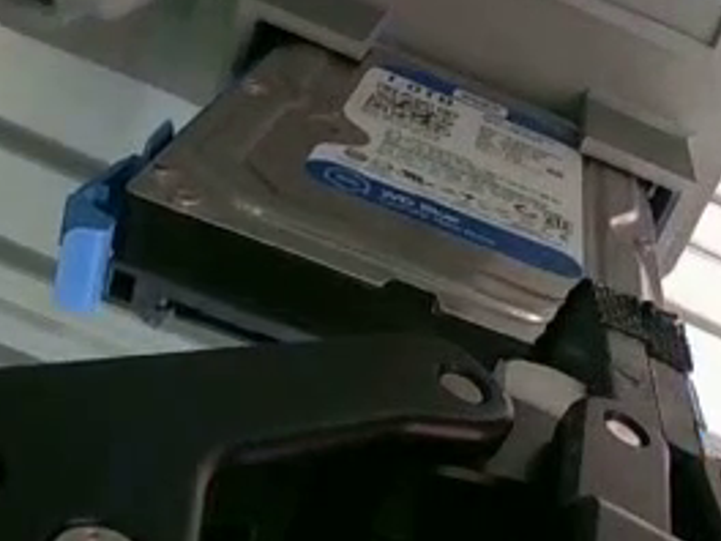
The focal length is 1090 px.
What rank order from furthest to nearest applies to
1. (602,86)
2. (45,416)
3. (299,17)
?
(602,86) → (299,17) → (45,416)

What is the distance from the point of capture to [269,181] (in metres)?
0.208

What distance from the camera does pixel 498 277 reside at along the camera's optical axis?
0.670ft

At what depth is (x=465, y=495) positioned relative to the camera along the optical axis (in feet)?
0.350

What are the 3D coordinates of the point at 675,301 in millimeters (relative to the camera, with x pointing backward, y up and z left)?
(-347, -10, -103)

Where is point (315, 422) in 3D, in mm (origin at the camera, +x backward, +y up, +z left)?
(-97, -14, 4)

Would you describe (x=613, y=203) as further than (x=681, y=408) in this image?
Yes

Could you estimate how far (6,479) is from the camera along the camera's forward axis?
7.8cm

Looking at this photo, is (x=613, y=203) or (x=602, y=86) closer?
(x=613, y=203)

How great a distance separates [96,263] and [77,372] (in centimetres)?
9.9

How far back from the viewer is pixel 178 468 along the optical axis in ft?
0.279

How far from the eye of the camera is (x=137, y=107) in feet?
1.158

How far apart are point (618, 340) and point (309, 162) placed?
96 millimetres

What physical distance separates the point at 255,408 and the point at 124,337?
0.992ft

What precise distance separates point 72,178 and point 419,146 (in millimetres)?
157

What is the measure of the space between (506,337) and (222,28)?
0.177 metres

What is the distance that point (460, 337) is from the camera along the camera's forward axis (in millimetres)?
190

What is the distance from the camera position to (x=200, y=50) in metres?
0.337

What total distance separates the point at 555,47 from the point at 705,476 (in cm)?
21.5

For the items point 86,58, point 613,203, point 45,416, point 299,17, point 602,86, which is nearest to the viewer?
point 45,416

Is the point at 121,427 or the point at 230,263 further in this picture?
the point at 230,263

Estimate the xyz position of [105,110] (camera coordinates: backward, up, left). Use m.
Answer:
(-0.356, 0.047, 0.076)

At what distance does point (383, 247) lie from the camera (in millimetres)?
198
